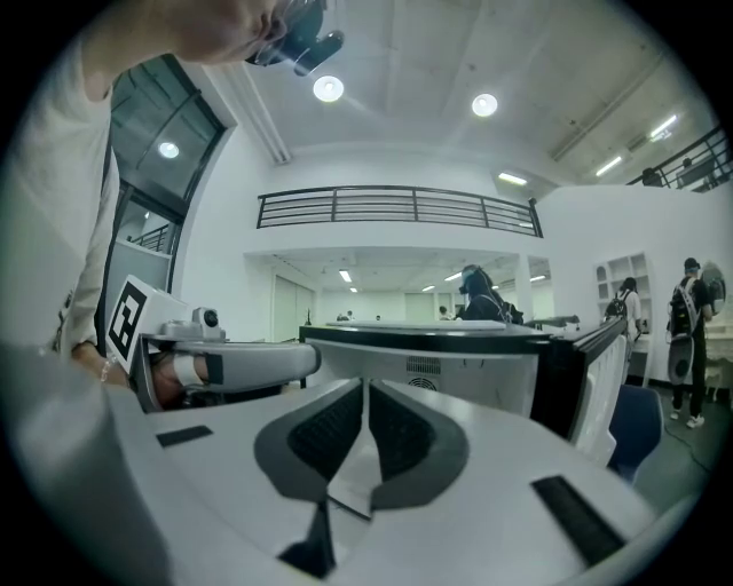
Tell me the distance from the viewpoint to point column 300, row 286.
A: 6.09m
B: 8.61m
A
What distance separates point column 397, row 142 from the camera?
A: 3.15m
B: 1.83m
A
Let me know the depth of point column 435, row 206.
A: 3.12m
B: 6.48m
A
